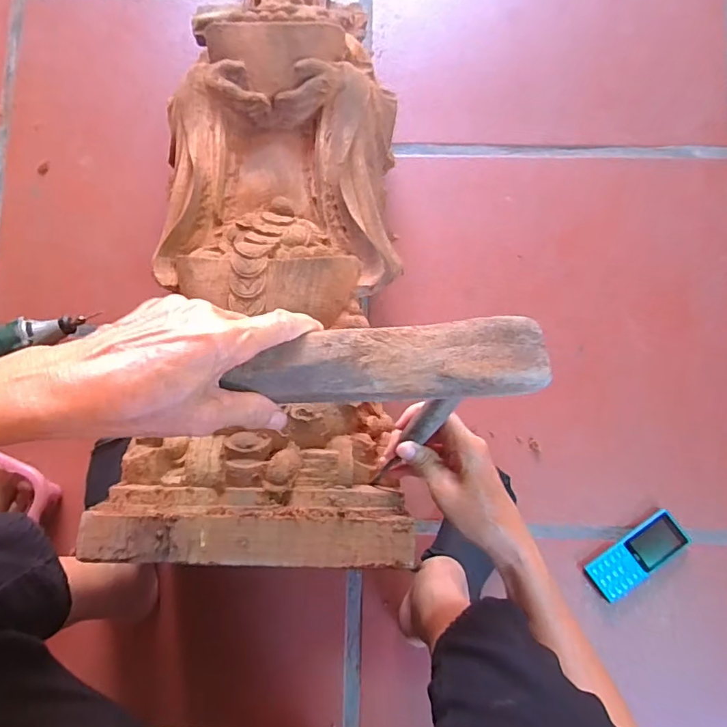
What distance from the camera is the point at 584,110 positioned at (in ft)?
2.509

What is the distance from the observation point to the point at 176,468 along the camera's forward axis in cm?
45.2

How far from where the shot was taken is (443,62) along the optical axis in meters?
0.773

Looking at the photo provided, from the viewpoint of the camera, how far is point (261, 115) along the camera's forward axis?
0.579m

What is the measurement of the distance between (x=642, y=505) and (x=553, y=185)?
446mm

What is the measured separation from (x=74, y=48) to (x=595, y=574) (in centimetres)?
102.5

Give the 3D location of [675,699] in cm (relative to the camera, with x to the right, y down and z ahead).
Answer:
(37.8, 41.0, 59.7)

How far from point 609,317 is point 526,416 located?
17.9cm

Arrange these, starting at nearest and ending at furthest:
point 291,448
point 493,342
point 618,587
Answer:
point 493,342
point 291,448
point 618,587

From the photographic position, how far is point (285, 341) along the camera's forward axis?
299 millimetres

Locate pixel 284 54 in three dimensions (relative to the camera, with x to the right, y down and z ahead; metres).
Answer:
(-0.086, -0.324, 0.566)

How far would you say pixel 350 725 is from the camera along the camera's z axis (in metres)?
0.581

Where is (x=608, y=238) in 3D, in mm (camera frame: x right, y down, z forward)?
(339, -169, 737)

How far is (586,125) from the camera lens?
2.503 ft

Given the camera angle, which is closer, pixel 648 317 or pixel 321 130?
pixel 321 130

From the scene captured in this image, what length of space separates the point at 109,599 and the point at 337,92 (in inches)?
23.83

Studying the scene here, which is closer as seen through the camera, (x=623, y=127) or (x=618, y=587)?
(x=618, y=587)

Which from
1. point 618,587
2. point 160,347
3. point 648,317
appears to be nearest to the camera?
point 160,347

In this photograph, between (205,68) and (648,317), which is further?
(648,317)

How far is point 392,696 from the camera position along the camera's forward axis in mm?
585

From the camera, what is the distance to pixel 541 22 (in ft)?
2.562

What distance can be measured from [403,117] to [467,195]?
0.151m
